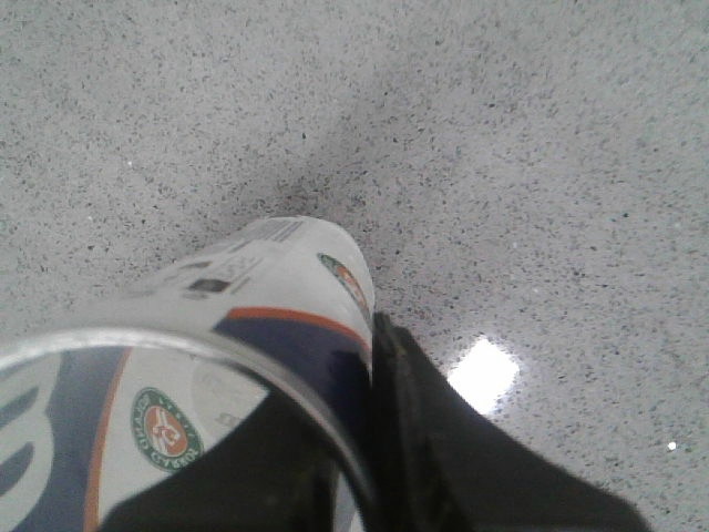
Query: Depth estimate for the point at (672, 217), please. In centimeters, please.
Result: about 30.4 cm
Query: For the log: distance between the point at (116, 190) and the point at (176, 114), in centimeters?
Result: about 5.6 cm
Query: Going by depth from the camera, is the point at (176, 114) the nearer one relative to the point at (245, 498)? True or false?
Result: false
